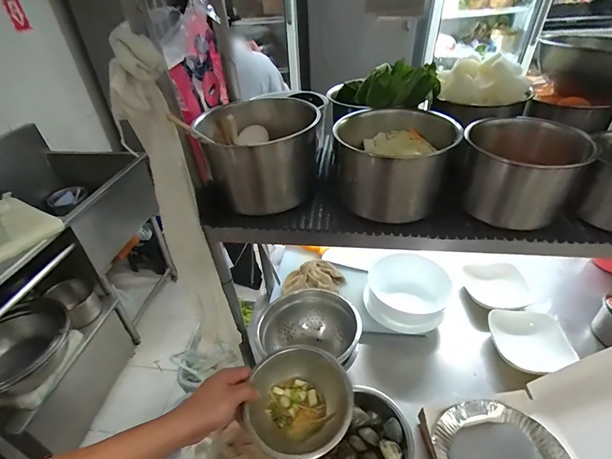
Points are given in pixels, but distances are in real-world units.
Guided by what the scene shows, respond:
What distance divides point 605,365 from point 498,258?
0.323 m

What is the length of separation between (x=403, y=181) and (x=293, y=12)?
1.869 metres

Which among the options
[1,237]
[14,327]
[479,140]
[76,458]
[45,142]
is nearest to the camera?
[76,458]

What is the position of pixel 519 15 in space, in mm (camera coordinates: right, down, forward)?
(1126, -1129, 1802)

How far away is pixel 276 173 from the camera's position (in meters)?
0.457

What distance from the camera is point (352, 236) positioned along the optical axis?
44.8 centimetres

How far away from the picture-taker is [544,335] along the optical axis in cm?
76.2

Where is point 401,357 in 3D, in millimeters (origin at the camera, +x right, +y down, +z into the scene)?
(215, 289, 772)

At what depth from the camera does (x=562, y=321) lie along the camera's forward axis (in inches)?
33.04

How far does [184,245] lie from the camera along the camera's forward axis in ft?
1.569

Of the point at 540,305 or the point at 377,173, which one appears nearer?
the point at 377,173

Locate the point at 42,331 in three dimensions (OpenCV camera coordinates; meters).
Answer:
(-0.963, 0.372, 1.249)

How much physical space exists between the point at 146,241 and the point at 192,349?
1.023 meters

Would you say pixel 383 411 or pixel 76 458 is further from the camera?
pixel 383 411

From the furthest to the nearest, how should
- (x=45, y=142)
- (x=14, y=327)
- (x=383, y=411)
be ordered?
1. (x=45, y=142)
2. (x=14, y=327)
3. (x=383, y=411)

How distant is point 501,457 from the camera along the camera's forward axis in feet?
1.944

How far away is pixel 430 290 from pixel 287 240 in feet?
1.526

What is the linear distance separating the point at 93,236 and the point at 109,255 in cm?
12.7

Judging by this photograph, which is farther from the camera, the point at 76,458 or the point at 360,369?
the point at 360,369

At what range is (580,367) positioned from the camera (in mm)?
617

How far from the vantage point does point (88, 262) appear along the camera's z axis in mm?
1390

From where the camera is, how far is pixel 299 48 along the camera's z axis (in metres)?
2.090

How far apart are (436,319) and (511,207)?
0.377m
